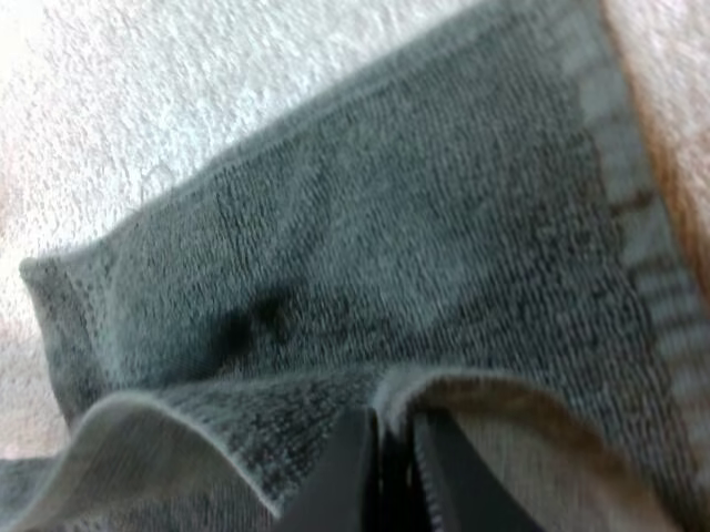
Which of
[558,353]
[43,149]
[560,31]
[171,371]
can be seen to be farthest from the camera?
[43,149]

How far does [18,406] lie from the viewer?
0.352m

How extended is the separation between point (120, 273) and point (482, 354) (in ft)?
0.562

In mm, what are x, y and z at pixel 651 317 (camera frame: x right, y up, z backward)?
(67, -10, -159)

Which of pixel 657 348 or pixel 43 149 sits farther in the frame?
pixel 43 149

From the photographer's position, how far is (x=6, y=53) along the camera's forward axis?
29.8 cm

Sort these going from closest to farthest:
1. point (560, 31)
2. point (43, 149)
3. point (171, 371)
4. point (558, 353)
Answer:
point (558, 353), point (560, 31), point (171, 371), point (43, 149)

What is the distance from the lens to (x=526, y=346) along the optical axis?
0.131 metres

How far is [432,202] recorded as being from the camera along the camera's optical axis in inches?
7.27

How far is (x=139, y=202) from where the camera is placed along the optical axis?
26.2 centimetres

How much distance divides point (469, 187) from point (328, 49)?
60 mm

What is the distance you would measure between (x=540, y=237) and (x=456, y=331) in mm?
46

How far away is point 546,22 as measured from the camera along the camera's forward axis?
0.159m

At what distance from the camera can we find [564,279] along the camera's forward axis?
0.169 meters

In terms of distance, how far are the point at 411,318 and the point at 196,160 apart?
127mm

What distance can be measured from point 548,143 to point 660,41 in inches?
1.27

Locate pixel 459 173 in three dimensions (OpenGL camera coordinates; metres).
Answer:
(0.026, 0.028, -0.180)

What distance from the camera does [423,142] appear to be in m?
0.186

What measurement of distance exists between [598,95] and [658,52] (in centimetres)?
1.5

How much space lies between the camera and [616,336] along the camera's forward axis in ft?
0.523

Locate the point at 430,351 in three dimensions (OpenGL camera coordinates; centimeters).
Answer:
(1.4, -1.6, -14.3)

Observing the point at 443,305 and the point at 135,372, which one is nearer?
the point at 443,305

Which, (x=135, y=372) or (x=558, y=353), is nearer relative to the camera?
(x=558, y=353)
